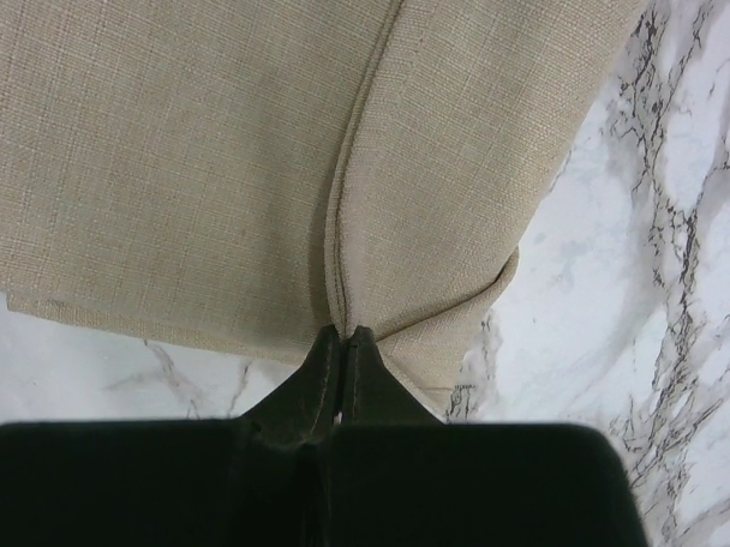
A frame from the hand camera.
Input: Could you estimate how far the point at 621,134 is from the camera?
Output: Maybe 17.2 cm.
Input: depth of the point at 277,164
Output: It's about 15.1 cm away.
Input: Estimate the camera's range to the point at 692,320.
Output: The point at 692,320 sits about 22.2 cm away.
